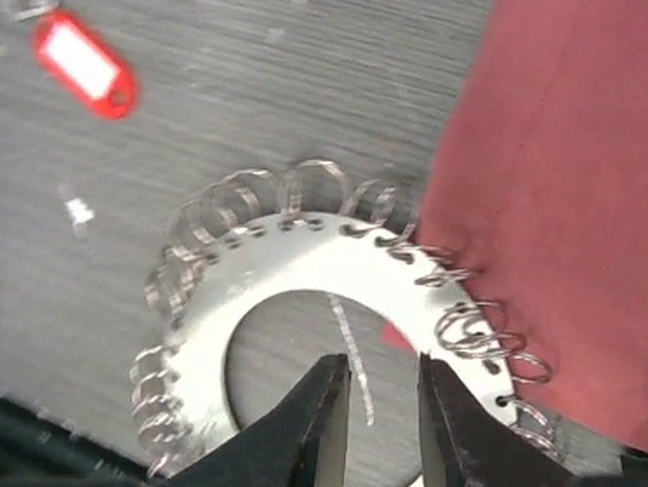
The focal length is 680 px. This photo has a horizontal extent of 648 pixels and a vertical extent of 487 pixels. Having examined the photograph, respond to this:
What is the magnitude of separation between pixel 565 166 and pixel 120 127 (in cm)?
16.7

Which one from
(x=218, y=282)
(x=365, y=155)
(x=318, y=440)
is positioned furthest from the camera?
(x=218, y=282)

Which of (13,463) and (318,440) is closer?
(318,440)

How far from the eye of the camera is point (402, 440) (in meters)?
0.241

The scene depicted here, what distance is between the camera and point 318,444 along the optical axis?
0.314 ft

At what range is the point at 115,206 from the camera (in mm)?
276

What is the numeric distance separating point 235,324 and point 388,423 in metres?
0.067

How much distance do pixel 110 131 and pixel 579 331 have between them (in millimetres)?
186

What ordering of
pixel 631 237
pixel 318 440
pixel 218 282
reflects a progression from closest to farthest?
pixel 318 440 → pixel 631 237 → pixel 218 282

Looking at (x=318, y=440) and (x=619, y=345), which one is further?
(x=619, y=345)

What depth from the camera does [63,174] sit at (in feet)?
0.933

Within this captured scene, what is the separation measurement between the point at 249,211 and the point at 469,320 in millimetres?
90

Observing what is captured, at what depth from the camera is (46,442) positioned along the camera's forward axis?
1.034 ft

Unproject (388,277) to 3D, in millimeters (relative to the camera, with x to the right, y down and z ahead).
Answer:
(21, 11, 222)

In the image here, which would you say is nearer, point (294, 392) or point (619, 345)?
point (294, 392)

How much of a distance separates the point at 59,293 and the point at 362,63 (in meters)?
0.164

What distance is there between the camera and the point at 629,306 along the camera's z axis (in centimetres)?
17.8

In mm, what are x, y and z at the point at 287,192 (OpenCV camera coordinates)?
(-12, -17, 242)

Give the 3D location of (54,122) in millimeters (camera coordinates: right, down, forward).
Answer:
(-104, -47, 281)

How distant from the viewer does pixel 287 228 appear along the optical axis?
0.237 meters

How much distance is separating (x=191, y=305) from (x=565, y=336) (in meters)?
0.140

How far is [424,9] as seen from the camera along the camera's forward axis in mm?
211

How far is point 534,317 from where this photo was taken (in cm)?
19.5
